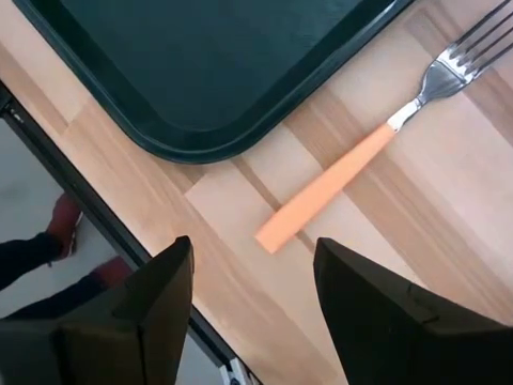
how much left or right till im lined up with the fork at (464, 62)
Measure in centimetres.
right by 13.8 centimetres
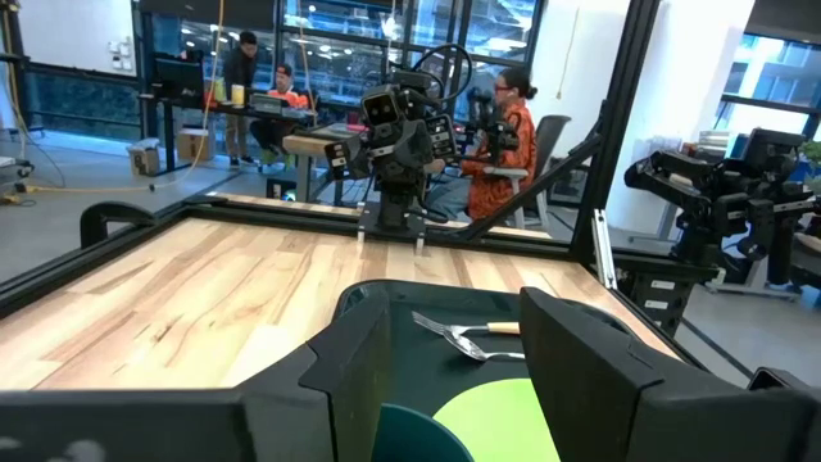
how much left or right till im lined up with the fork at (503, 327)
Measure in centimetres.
right by 9.5 centimetres
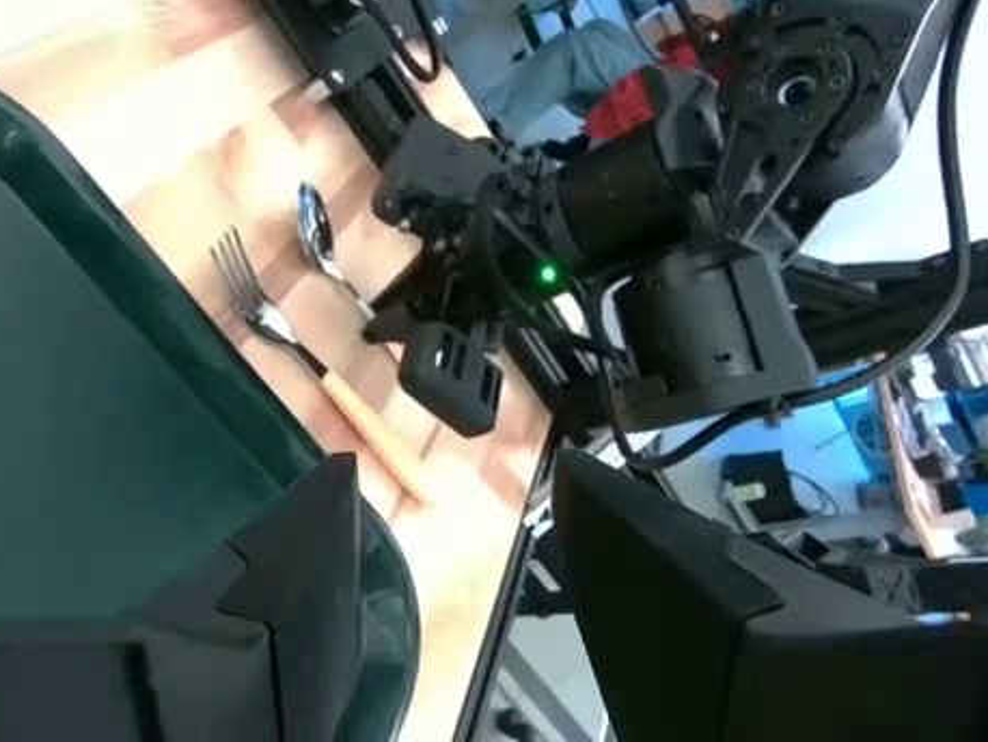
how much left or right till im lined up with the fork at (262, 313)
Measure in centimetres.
left by 7.8 centimetres
